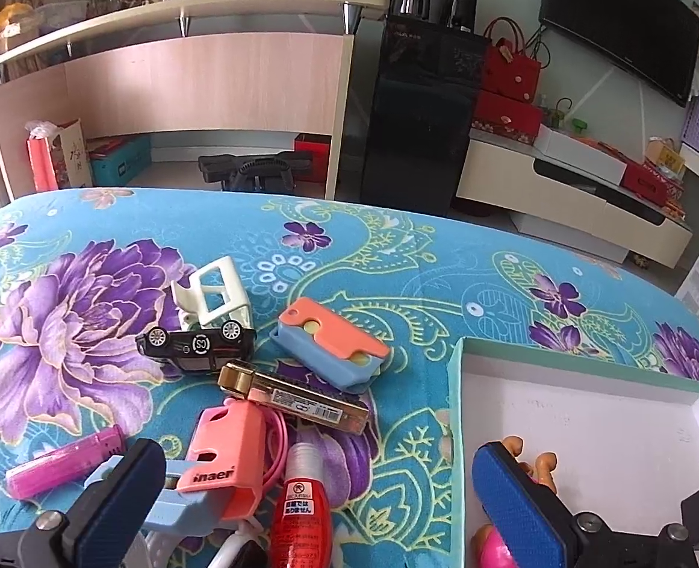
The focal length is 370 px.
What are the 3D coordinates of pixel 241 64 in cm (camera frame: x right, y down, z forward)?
(-37.1, -83.1, 115.8)

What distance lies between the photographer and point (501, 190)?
1.276 metres

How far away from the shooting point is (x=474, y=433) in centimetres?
20.3

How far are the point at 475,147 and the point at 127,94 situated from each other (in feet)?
4.489

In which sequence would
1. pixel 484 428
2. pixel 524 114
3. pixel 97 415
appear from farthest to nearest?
pixel 524 114 > pixel 484 428 > pixel 97 415

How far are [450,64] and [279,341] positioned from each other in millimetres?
1123

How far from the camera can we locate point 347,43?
2.487ft

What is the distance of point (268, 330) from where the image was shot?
0.812 feet

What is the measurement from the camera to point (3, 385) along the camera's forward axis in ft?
0.541

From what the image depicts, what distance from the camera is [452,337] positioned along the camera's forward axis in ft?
0.875

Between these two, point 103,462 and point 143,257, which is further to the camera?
point 143,257

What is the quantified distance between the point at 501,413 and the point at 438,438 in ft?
0.168

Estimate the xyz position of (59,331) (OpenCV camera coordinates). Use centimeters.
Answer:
(-21.6, 2.8, 21.3)

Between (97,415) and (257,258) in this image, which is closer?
(97,415)

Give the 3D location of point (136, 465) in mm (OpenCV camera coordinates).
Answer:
(-56, 47, 78)

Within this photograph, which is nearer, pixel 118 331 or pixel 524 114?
pixel 118 331

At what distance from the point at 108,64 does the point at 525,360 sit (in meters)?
1.700

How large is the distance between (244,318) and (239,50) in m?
1.306

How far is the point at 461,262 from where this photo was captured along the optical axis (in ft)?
1.108

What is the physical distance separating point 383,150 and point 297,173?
0.321 meters

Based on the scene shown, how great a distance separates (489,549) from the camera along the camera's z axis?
124 mm

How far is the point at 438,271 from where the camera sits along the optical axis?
321 mm

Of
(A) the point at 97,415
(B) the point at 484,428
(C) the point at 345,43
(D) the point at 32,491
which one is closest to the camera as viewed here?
(D) the point at 32,491
